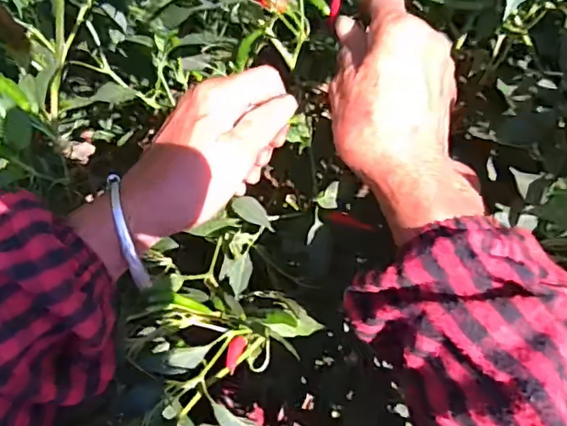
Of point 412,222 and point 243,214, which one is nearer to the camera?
point 412,222

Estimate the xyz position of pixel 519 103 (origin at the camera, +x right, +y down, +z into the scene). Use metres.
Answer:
(0.132, -0.063, 0.336)

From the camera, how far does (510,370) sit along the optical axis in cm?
22.6

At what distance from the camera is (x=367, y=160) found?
0.299 m

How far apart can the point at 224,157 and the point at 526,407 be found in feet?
0.560

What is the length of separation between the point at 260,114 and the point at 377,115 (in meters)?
0.064

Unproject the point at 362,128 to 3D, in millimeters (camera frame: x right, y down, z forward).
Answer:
(41, -46, 302)

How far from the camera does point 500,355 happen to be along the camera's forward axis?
0.760 ft

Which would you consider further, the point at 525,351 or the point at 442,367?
the point at 442,367

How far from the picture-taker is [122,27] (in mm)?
376

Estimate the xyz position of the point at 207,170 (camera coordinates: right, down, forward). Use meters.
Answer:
(-0.040, -0.022, 0.279)

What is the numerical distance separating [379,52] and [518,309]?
5.85 inches

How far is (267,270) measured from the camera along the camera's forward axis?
422mm

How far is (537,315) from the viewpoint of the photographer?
0.238 m

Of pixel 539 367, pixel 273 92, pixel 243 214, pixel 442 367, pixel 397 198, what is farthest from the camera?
pixel 243 214

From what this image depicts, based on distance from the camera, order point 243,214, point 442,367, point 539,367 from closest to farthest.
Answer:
1. point 539,367
2. point 442,367
3. point 243,214

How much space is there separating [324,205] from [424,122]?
0.078 m

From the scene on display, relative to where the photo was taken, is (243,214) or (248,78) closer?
(248,78)

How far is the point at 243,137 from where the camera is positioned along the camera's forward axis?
0.300 meters

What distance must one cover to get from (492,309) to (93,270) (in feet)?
0.585

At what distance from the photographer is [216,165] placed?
28.2 cm

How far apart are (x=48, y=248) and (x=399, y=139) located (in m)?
0.185

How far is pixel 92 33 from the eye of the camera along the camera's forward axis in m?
0.383
